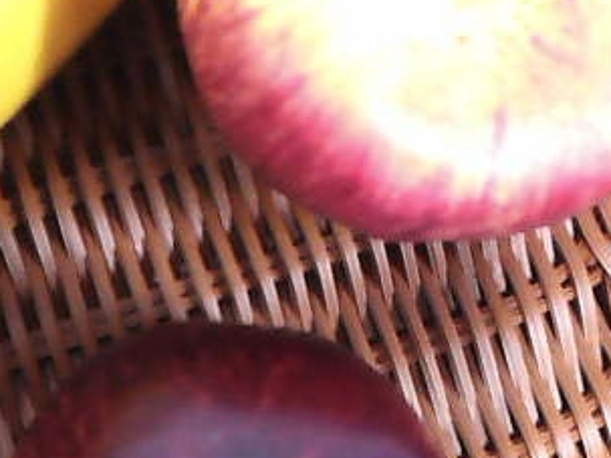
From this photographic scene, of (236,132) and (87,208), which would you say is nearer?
(236,132)

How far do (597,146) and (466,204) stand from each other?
1.5 centimetres

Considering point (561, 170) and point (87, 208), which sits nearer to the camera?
point (561, 170)

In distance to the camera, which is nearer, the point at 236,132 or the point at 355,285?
the point at 236,132

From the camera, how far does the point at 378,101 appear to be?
102 mm

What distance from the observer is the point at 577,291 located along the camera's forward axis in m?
0.168

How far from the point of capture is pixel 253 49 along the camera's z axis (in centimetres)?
10.4

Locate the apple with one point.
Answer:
(470, 3)

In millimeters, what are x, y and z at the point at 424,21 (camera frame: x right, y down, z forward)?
(13, -22, 102)

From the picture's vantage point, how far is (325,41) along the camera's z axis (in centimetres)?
10.1

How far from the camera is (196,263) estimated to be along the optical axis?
0.518 feet

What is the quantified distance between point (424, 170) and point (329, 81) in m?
0.014

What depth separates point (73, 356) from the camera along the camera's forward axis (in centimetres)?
15.5

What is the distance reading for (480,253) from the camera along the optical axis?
0.167m

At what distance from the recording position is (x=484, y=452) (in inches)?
6.49

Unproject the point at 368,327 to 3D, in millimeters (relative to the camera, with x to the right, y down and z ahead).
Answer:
(11, 18, 164)

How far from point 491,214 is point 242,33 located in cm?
3.5
